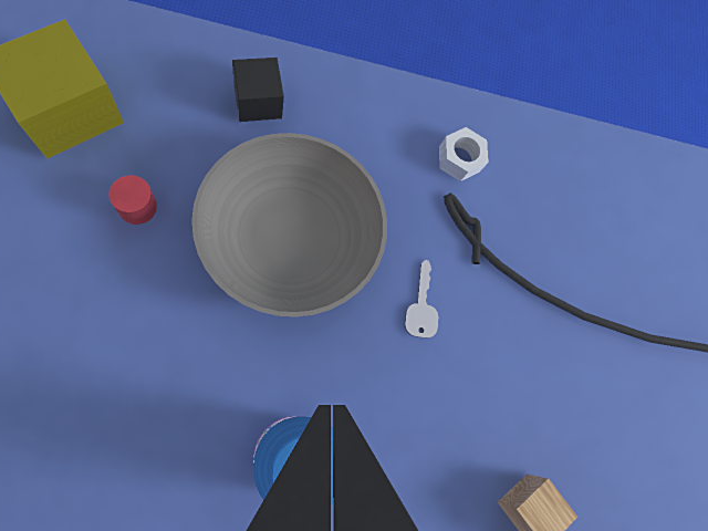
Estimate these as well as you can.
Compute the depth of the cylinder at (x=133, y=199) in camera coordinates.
Depth: 347 mm.
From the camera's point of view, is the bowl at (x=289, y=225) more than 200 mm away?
yes
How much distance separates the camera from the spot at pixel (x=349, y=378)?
I'd say 363 mm.
